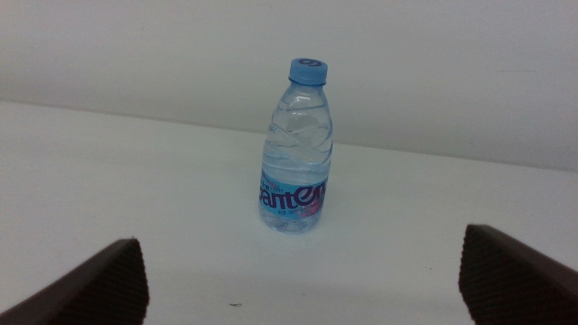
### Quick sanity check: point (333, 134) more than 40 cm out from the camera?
Yep

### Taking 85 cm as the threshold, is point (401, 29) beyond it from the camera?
Nope

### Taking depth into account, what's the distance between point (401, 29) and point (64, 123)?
About 48 cm, straight-line.

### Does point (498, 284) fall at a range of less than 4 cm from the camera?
Nope

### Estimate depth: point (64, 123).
55 cm, roughly.

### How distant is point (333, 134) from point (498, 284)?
57 cm

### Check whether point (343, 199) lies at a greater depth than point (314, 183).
Yep

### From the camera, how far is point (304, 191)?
Depth: 36 cm.

